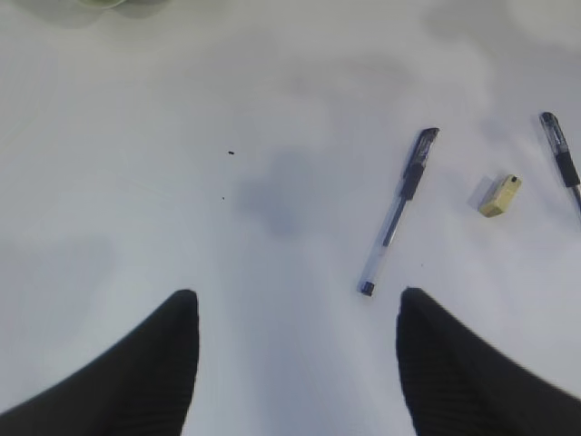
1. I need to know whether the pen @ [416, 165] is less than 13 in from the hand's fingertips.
Yes
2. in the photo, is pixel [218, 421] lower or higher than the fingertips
Lower
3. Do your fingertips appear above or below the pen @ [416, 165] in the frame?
Below
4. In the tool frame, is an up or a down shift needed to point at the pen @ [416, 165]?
Down
